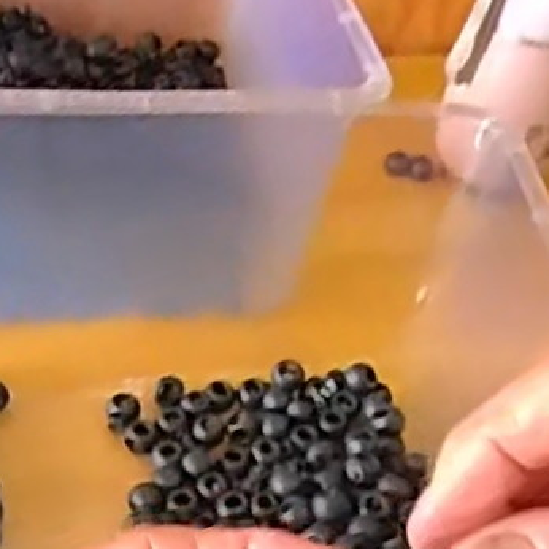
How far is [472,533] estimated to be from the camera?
0.656 feet

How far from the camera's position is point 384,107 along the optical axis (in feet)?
1.61

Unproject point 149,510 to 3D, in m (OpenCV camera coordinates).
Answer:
(-0.054, 0.102, 0.468)

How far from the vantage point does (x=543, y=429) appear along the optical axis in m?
0.19

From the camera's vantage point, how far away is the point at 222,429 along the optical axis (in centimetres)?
50.5

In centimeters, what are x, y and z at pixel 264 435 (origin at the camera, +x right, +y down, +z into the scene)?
(-0.5, 7.4, 50.4)

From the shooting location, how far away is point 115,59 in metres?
0.71

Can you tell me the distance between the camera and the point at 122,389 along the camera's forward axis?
0.52 m

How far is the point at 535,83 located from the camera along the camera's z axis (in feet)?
2.09

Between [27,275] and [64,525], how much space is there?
0.429 feet

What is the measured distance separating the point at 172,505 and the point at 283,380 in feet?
0.30

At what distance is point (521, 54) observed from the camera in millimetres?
631

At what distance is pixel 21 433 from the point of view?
1.662 feet

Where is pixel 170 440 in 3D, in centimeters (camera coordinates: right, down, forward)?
(-4.7, 7.6, 49.8)
